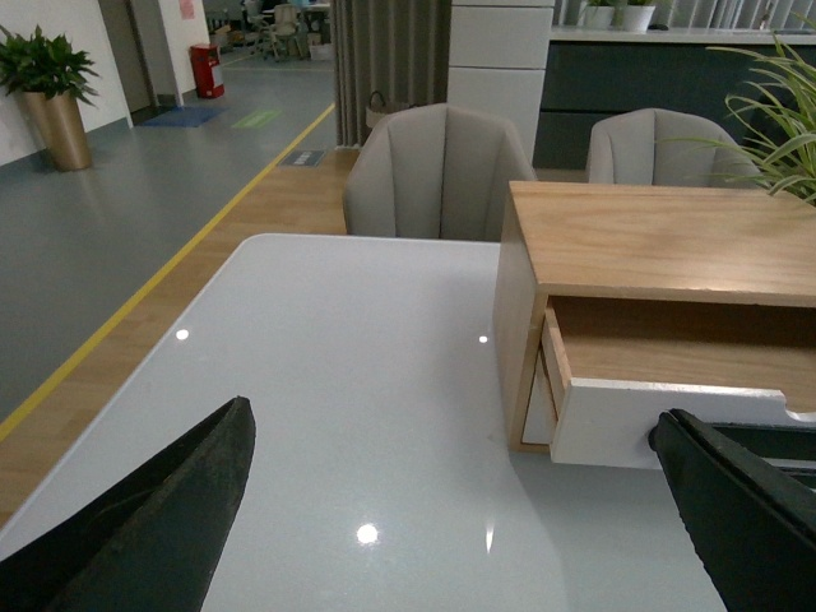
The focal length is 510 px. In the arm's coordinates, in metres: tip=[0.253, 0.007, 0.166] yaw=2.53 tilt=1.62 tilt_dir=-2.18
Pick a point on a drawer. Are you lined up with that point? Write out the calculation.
Drawer: at (604, 425)
Spot straight below the gripper: below the picture
Offset right in the picture ≈ 0.132 m
Offset up in the picture ≈ 0.197 m
Picture right, in the arm's axes = (cos(yaw), sin(yaw)) = (cos(2.53), sin(2.53)) = (-0.819, 0.574)
Picture up, in the arm's axes = (-sin(yaw), cos(yaw)) = (-0.574, -0.819)
Move = offset right × picture right + offset up × picture up = 0.132 × (-0.819, 0.574) + 0.197 × (-0.574, -0.819) = (-0.221, -0.086) m
New position = tip + move = (0.253, 0.007) + (-0.221, -0.086) = (0.032, -0.079) m
Distance to move = √((-0.221)² + (-0.086)²) = 0.237 m
Lined up (within 0.02 m)? 0.237 ≥ 0.02, so no
